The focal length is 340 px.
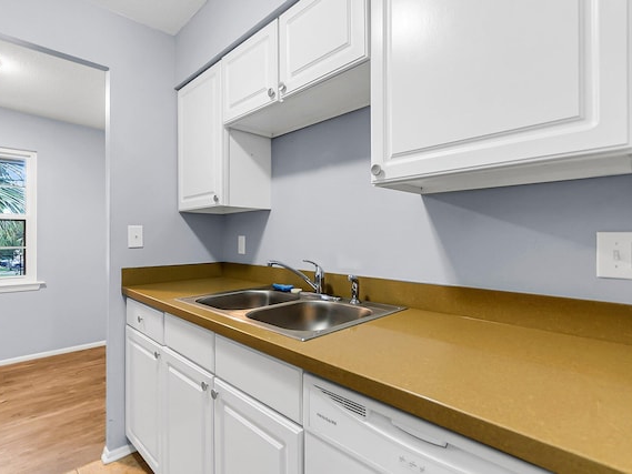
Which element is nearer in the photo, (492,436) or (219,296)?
(492,436)

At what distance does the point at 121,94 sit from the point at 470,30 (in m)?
1.83

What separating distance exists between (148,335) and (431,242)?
137 cm

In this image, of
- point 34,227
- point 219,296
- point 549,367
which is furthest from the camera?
point 34,227

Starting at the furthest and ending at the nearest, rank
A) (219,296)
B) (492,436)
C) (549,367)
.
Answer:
(219,296) > (549,367) > (492,436)

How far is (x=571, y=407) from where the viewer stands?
582 mm

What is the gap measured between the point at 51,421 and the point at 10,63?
8.05 ft

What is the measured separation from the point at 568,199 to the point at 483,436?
0.76 meters

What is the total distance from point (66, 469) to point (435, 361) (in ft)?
6.71

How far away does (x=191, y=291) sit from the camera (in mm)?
1718

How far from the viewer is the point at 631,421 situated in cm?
54

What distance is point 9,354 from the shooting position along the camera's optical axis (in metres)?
3.15

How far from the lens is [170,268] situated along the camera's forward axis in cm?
209

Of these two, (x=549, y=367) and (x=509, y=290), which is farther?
(x=509, y=290)

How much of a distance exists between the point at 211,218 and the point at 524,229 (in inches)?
71.7

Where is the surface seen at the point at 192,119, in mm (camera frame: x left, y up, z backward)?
(719, 685, -1973)

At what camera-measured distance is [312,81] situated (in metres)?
1.26

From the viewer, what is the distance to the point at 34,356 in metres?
3.28

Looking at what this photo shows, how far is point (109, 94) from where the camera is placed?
1848 millimetres

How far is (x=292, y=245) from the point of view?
182 cm

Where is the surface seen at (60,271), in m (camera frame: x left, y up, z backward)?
(2.64, -0.36, -3.45)

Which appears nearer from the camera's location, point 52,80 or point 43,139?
point 52,80

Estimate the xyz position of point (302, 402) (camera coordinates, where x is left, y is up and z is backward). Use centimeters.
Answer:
(3, -42, -86)
